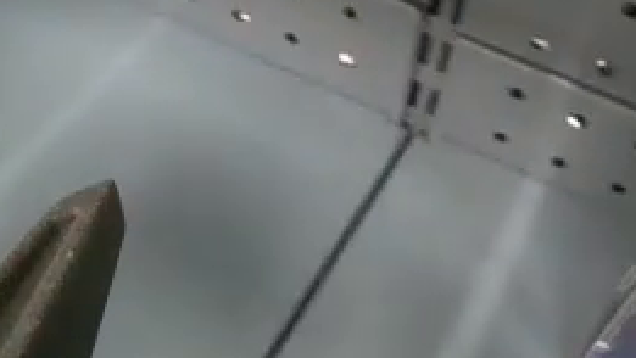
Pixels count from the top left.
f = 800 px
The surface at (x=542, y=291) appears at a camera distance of 28.1 centimeters.
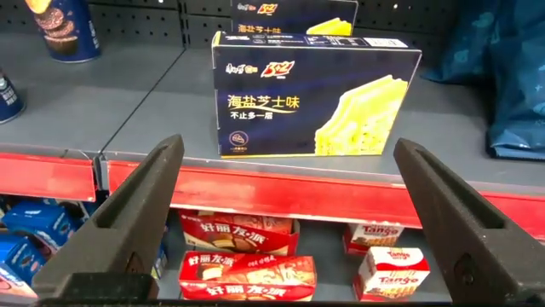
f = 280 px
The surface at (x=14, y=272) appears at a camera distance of 43.0 centimeters.
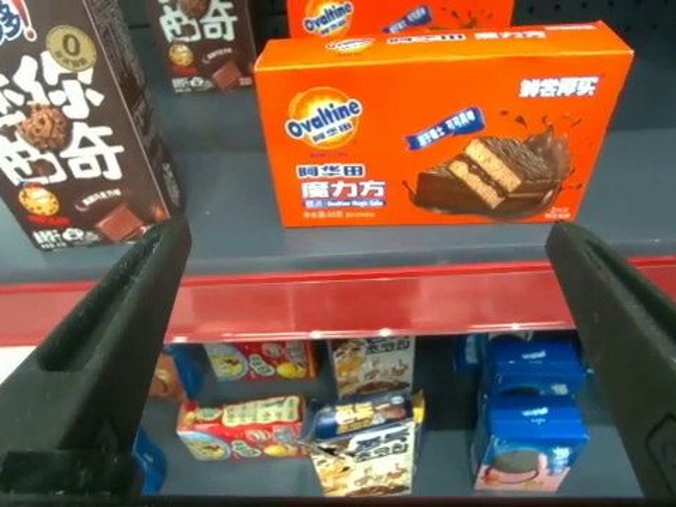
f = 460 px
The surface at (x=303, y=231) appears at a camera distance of 27.6 centimeters.
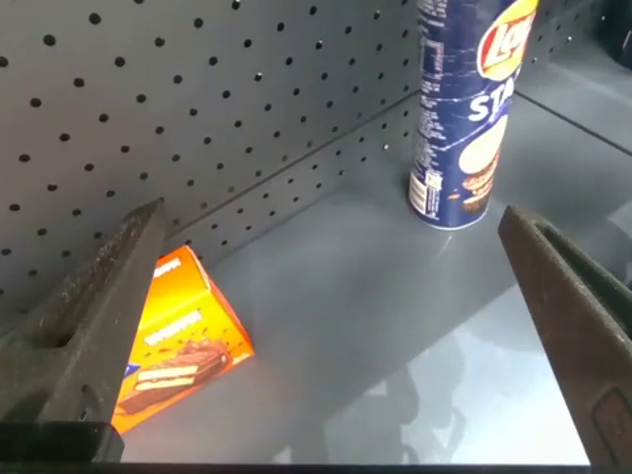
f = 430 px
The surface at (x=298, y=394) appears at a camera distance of 29.1 centimeters.
